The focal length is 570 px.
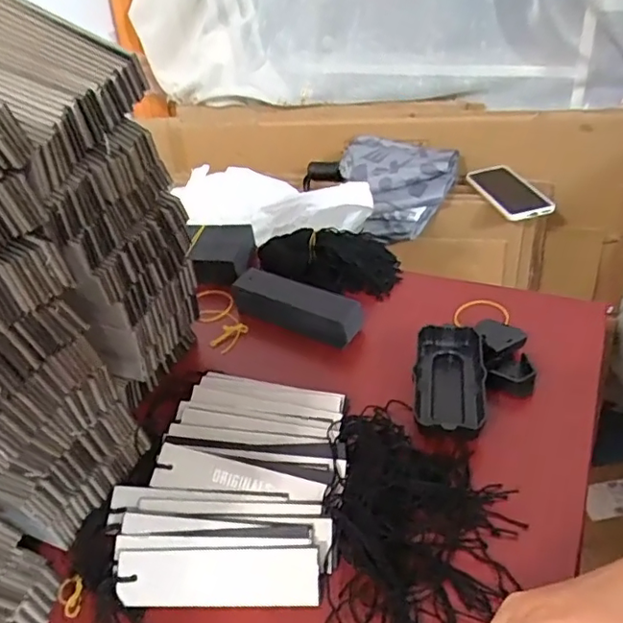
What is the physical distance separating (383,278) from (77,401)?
1.022 ft

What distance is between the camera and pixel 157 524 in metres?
0.38

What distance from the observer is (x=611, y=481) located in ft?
3.81

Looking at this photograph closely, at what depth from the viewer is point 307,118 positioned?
3.495ft

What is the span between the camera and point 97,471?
0.40 metres

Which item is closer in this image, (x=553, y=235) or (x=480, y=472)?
(x=480, y=472)

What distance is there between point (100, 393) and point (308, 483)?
153 mm

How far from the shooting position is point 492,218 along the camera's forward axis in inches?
37.28

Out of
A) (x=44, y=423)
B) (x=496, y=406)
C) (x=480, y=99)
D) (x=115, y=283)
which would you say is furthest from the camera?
(x=480, y=99)

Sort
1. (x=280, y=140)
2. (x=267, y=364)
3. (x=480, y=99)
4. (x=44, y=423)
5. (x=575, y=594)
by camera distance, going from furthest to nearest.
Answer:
(x=280, y=140)
(x=480, y=99)
(x=267, y=364)
(x=44, y=423)
(x=575, y=594)

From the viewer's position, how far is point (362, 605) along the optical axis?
337mm

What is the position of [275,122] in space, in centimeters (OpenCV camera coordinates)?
(-7.0, -36.3, 109.3)

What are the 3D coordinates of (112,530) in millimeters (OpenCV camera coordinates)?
(-136, 150, 391)

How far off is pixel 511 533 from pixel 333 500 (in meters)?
0.11

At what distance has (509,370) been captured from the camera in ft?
1.52

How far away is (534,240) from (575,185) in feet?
0.36

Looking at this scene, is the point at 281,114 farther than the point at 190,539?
Yes

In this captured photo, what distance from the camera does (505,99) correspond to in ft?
3.32

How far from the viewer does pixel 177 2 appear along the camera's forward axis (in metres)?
1.13

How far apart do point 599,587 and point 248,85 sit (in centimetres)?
108.5

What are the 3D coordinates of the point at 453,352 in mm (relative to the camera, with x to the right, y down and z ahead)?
(119, 35, 484)

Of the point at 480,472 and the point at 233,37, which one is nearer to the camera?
the point at 480,472

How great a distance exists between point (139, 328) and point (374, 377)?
0.20 meters
